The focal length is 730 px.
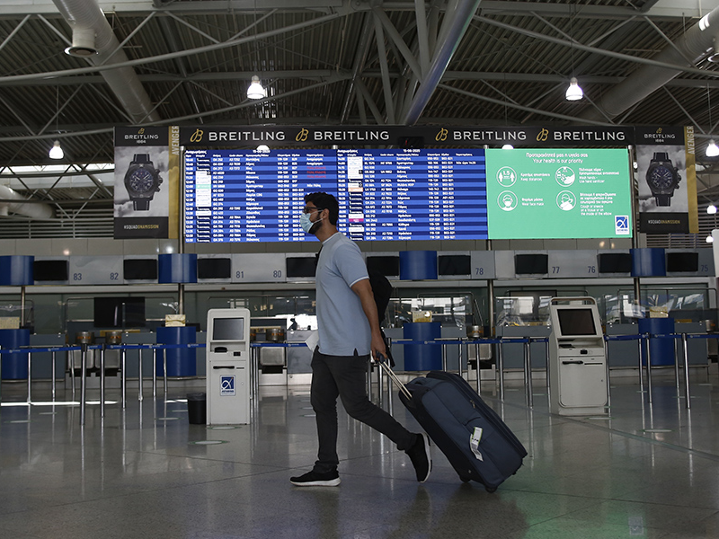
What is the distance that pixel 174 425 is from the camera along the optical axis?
24.7ft

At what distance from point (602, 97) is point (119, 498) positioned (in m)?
14.3

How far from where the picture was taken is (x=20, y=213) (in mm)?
22843

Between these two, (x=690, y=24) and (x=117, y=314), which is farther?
(x=117, y=314)

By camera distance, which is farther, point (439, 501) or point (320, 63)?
point (320, 63)

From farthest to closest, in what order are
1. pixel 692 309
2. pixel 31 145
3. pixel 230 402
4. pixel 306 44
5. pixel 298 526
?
1. pixel 31 145
2. pixel 692 309
3. pixel 306 44
4. pixel 230 402
5. pixel 298 526

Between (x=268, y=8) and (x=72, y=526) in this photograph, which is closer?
(x=72, y=526)

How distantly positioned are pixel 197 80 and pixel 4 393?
6789mm

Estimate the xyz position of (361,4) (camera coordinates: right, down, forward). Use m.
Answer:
(0.03, -3.96, 10.92)

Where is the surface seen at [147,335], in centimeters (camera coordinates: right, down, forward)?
(-411, 128, 1435)

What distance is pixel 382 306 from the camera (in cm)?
417

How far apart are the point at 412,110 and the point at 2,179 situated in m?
15.4

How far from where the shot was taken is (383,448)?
5.49 meters

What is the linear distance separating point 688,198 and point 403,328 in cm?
475

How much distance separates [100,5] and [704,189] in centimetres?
1868

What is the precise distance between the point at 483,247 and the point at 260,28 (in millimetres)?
8126

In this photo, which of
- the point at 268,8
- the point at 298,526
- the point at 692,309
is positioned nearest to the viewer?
the point at 298,526

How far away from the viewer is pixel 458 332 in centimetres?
1346

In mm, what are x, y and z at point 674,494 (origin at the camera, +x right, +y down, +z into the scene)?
(1595, 1140, 3669)

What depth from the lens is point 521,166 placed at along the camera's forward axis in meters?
11.0

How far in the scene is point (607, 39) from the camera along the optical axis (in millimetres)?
13151

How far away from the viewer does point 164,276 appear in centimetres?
1050

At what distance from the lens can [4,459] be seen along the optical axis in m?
5.34
